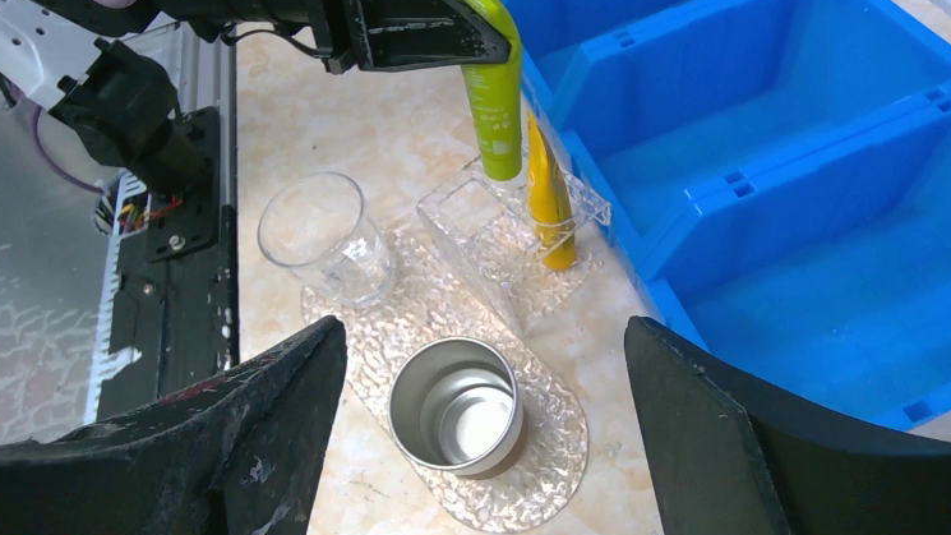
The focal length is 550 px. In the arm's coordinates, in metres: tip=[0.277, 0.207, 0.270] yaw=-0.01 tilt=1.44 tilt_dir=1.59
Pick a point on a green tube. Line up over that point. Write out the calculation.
Green tube: at (493, 81)
Going straight down, the gripper lands at: (555, 489)
Offset right in the image ≈ -0.015 m
Offset up in the image ≈ 0.198 m
Image right, in the arm's axes = (cos(yaw), sin(yaw)) = (cos(-0.01), sin(-0.01)) = (1.000, -0.010)
Image up, in the arm's axes = (-sin(yaw), cos(yaw)) = (0.010, 1.000)
Move = offset right * image right + offset up * image up = -0.015 * (1.000, -0.010) + 0.198 * (0.010, 1.000) = (-0.013, 0.198) m
Goal = tip + move = (0.277, 0.207) + (-0.013, 0.198) = (0.264, 0.405) m
Distance to move = sqrt((-0.013)^2 + 0.198^2) = 0.198 m
Lined up before moving (within 0.02 m)? 0.198 >= 0.02, so no
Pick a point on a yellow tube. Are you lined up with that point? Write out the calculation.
Yellow tube: at (549, 197)
Going straight down, the gripper lands at: (555, 489)
Offset right in the image ≈ 0.011 m
Offset up in the image ≈ 0.160 m
Image right, in the arm's axes = (cos(yaw), sin(yaw)) = (cos(-0.01), sin(-0.01)) = (1.000, -0.010)
Image up, in the arm's axes = (-sin(yaw), cos(yaw)) = (0.010, 1.000)
Move = offset right * image right + offset up * image up = 0.011 * (1.000, -0.010) + 0.160 * (0.010, 1.000) = (0.013, 0.160) m
Goal = tip + move = (0.277, 0.207) + (0.013, 0.160) = (0.290, 0.367) m
Distance to move = sqrt(0.013^2 + 0.160^2) = 0.161 m
Lined up (within 0.02 m)? 0.161 >= 0.02, so no
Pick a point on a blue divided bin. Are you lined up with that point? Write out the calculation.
Blue divided bin: at (846, 276)
Going straight down, the gripper lands at: (555, 489)
Offset right in the image ≈ 0.219 m
Offset up in the image ≈ 0.136 m
Image right, in the arm's axes = (cos(yaw), sin(yaw)) = (cos(-0.01), sin(-0.01)) = (1.000, -0.010)
Image up, in the arm's axes = (-sin(yaw), cos(yaw)) = (0.010, 1.000)
Move = offset right * image right + offset up * image up = 0.219 * (1.000, -0.010) + 0.136 * (0.010, 1.000) = (0.220, 0.134) m
Goal = tip + move = (0.277, 0.207) + (0.220, 0.134) = (0.497, 0.341) m
Distance to move = sqrt(0.220^2 + 0.134^2) = 0.258 m
Lined up (within 0.02 m)? 0.258 >= 0.02, so no
